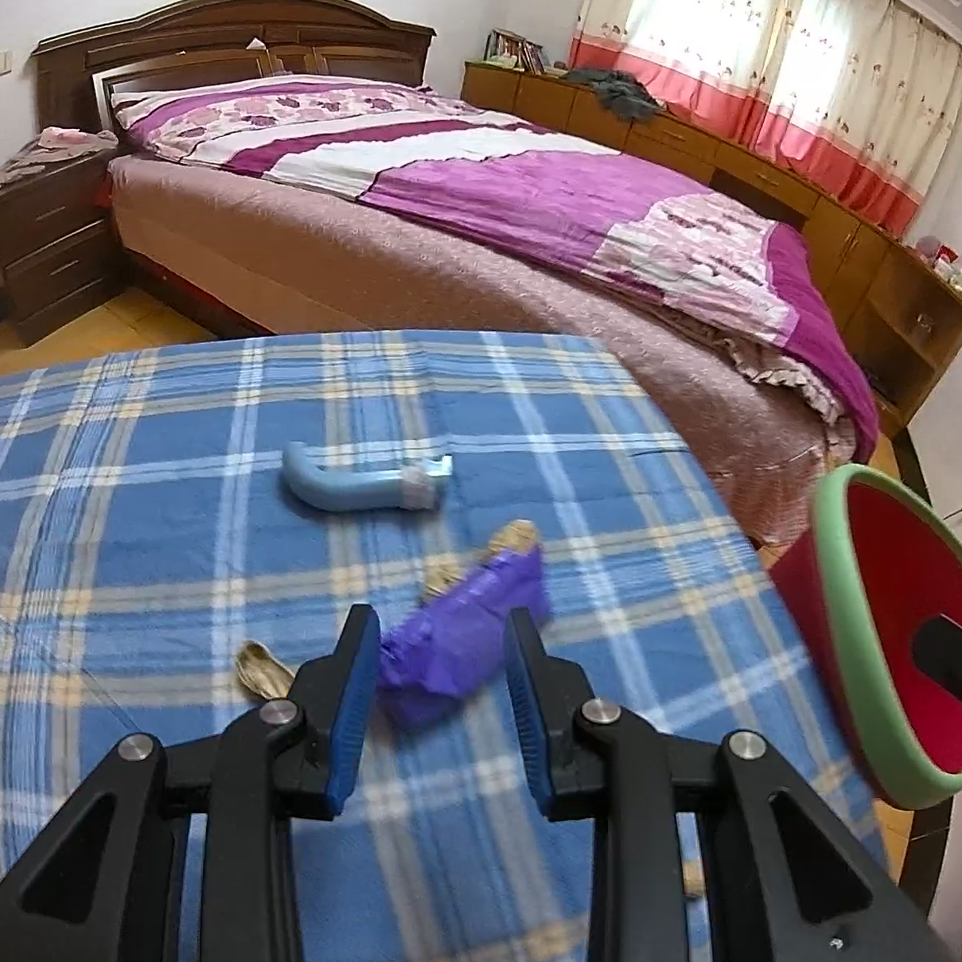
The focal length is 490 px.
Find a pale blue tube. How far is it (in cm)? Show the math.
Pixel: (367, 486)
Edges: (281, 474), (445, 488)
Apparent size = √((445 − 281)² + (488 − 474)²) = 165 px
Physical size ≈ 7.0 cm
Distance from the camera = focal length × physical size ÷ apparent size = 490 × 7.0 ÷ 165 = 20.8 cm
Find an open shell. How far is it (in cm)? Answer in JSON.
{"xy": [263, 669], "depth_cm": 15.1}
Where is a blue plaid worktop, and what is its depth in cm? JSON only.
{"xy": [96, 526], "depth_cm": 17.4}
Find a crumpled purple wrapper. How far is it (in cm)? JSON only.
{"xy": [466, 641], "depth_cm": 15.1}
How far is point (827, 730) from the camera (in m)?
0.17
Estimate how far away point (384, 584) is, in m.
0.19
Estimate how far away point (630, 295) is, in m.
0.60
